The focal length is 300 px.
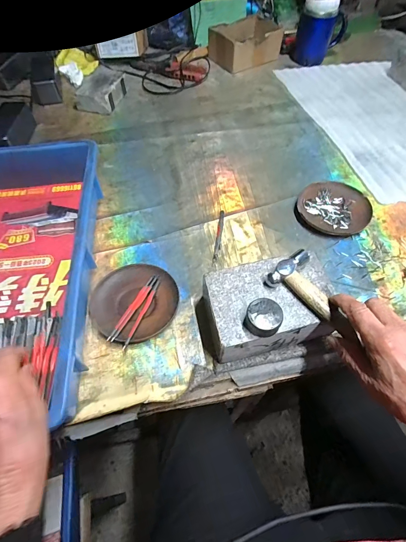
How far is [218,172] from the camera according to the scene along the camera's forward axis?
0.555 m

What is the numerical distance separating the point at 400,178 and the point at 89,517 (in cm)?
77.7

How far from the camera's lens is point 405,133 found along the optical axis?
2.020 feet

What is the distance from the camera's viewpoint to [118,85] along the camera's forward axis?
677 mm

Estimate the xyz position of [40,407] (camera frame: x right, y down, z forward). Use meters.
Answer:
(-0.134, 0.113, 0.247)

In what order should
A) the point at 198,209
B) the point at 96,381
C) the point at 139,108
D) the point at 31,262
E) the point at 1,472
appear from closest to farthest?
the point at 1,472, the point at 96,381, the point at 31,262, the point at 198,209, the point at 139,108

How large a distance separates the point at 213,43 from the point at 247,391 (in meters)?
0.836

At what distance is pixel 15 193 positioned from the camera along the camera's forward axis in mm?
534

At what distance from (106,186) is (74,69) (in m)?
0.423

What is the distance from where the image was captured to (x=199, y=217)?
0.499 metres

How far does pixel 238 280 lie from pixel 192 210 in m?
0.196

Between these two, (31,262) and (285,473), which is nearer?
(31,262)

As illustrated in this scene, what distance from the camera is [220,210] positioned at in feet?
1.654

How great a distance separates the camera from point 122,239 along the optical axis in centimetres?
47.7

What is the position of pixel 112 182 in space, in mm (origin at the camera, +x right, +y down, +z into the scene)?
(-166, -161, 548)

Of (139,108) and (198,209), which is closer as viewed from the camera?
(198,209)

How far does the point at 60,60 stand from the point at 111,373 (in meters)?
0.827

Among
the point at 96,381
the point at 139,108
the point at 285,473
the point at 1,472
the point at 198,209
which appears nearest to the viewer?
the point at 1,472

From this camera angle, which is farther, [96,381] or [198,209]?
[198,209]

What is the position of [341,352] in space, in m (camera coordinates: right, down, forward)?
(0.138, 0.081, 0.297)

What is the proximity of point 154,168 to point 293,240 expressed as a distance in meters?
0.296

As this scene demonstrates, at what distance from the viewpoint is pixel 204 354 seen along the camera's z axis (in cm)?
37.5

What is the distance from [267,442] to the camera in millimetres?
796
